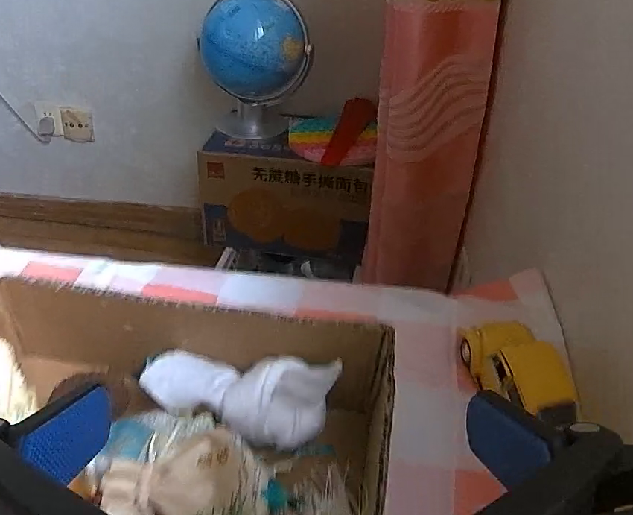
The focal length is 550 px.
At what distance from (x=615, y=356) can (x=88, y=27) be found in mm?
1202

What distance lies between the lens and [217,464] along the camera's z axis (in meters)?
0.24

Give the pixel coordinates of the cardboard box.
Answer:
(377, 386)

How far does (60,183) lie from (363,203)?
2.782ft

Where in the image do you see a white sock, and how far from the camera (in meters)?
(251, 390), 0.270 meters

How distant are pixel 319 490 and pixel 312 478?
0.01m

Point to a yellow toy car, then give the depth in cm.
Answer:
[523, 364], 29.4 cm

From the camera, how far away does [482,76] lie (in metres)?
0.68

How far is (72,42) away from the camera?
1.11 metres

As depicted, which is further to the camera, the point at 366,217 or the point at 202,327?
the point at 366,217

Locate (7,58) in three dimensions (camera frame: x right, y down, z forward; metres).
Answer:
(-0.754, -0.492, 1.147)

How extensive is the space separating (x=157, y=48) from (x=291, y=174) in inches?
17.73

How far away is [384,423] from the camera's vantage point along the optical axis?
0.23 metres

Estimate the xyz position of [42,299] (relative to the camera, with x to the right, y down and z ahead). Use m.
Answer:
(-0.156, 0.024, 0.290)

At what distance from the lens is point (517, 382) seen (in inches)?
11.24

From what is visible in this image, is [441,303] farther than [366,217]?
No

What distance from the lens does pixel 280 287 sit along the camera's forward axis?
1.324 feet

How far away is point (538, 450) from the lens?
0.321 ft

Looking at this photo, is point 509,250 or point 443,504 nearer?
point 443,504

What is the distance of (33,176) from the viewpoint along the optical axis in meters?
1.34
